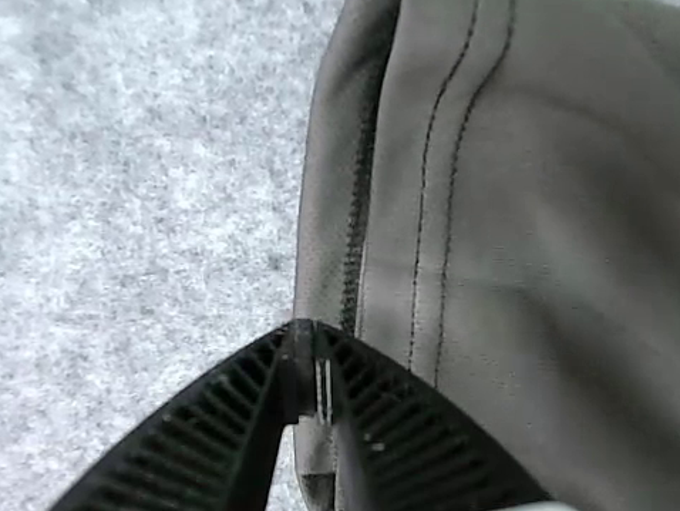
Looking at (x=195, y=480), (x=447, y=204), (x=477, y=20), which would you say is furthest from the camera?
(x=447, y=204)

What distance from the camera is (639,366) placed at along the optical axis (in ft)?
0.51

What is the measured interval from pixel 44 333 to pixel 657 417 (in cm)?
15.2

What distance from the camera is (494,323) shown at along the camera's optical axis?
15.1 cm

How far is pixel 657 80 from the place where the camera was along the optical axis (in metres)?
0.13

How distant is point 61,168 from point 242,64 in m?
0.05

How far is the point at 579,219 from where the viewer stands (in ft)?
0.47

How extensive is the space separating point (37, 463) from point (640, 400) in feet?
0.52

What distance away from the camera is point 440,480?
8.8cm

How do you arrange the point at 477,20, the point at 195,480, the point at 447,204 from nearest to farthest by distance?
the point at 195,480 < the point at 477,20 < the point at 447,204

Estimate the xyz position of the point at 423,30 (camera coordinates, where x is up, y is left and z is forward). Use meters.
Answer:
(0.042, -0.016, 0.120)

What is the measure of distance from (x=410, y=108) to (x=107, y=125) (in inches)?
2.52

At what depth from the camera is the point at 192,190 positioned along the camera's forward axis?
144mm

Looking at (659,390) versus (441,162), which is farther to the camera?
(659,390)

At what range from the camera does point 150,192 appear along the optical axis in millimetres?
144

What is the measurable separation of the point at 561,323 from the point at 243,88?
0.293ft

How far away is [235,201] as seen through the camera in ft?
0.48

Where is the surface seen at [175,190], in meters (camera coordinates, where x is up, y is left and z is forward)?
(0.015, 0.037, 0.144)

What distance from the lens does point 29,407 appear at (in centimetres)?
17.1

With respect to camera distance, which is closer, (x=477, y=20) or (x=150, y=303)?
(x=477, y=20)

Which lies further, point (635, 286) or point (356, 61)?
point (635, 286)

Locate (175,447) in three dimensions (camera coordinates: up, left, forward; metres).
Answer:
(-0.027, 0.023, 0.094)

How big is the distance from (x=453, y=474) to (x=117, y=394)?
109 millimetres
